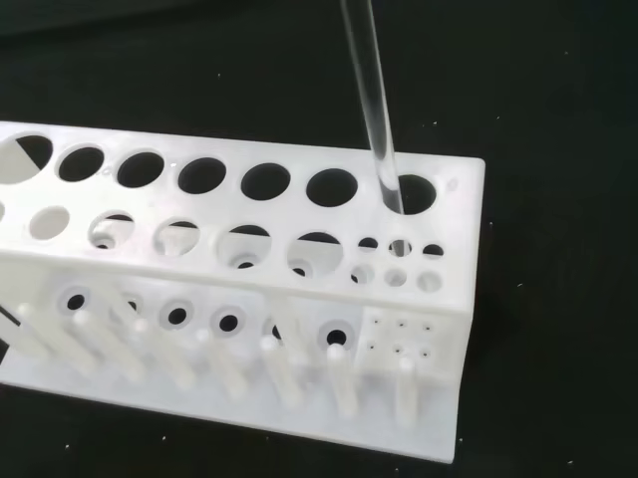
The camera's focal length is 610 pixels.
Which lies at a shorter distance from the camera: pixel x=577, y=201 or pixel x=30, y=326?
pixel x=30, y=326
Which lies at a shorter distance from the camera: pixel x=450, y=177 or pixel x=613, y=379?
pixel x=450, y=177
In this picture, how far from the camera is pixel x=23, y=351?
31 centimeters
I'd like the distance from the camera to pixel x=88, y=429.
30 centimeters
